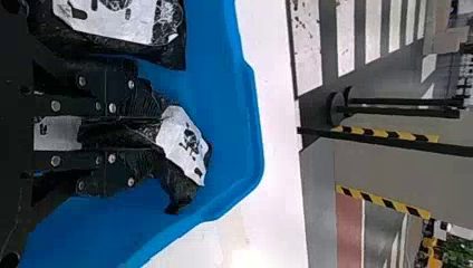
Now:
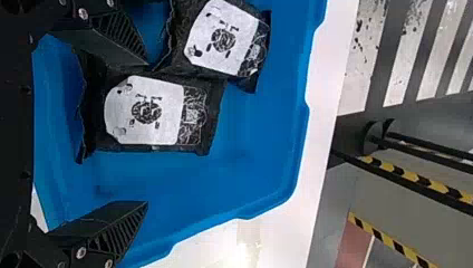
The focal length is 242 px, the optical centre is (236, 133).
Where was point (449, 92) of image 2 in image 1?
[390, 49]
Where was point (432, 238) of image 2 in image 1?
[413, 185]
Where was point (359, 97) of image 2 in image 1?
[314, 72]
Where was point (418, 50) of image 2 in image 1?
[355, 17]
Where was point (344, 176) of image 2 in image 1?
[321, 151]
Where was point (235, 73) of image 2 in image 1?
[149, 41]
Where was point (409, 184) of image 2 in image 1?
[381, 141]
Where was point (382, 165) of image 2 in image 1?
[352, 131]
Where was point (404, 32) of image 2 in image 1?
[338, 3]
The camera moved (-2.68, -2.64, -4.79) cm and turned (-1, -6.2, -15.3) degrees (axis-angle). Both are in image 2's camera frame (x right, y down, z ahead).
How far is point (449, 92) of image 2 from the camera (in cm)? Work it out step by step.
Match in image 1: (390, 49)
Lens distortion: small
With the camera's turn undone = (390, 49) rotated by (1, 6.2, 15.3) degrees = (450, 88)
Disparity in y = 88 − 92 = -4 px, too small to triangulate
Depth by eye ≈ 319.7 cm
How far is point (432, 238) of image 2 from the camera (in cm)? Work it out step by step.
Match in image 1: (413, 185)
Lens distortion: small
With the camera's turn undone = (413, 185) rotated by (1, 6.2, 15.3) degrees = (433, 237)
Disparity in x = 433 − 432 = 1 px, too small to triangulate
Depth by eye ≈ 189.8 cm
